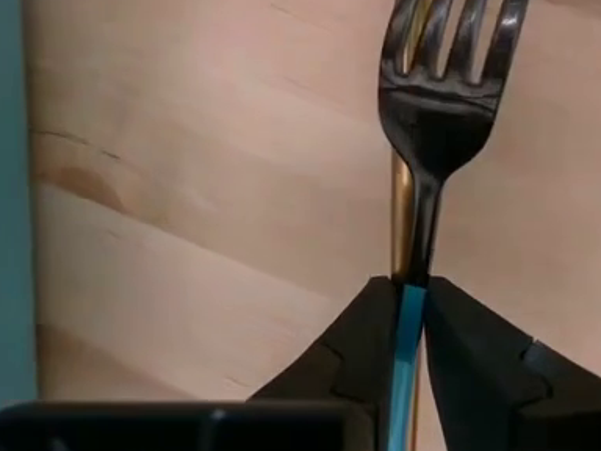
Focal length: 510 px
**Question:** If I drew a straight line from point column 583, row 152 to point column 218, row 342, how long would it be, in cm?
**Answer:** 10.6

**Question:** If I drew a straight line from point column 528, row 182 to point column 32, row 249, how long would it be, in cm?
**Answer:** 13.8

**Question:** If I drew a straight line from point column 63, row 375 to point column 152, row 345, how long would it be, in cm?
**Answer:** 3.4

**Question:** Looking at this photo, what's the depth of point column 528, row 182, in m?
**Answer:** 0.112

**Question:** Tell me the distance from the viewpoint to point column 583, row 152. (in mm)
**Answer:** 107

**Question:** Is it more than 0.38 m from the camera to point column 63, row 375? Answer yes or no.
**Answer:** no

